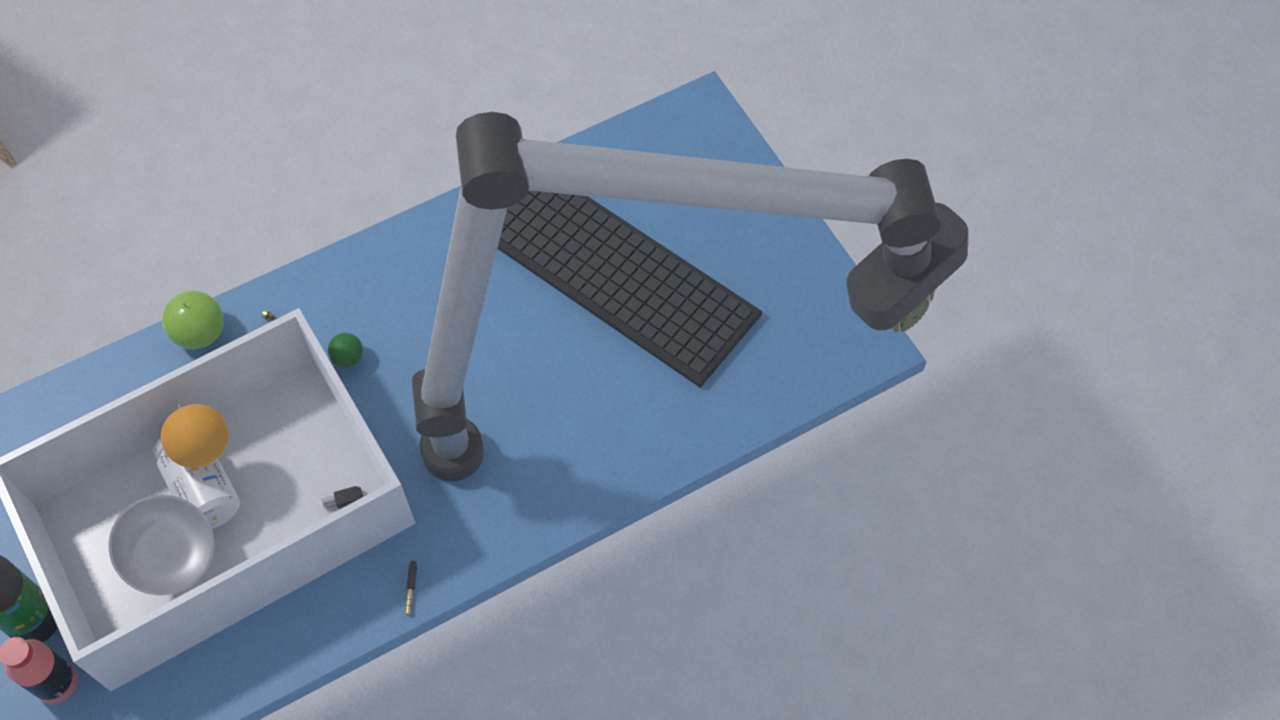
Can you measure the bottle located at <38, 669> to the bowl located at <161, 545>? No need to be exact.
0.2 metres.
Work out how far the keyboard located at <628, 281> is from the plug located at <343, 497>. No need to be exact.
0.4 metres.
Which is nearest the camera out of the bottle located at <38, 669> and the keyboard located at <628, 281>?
The bottle.
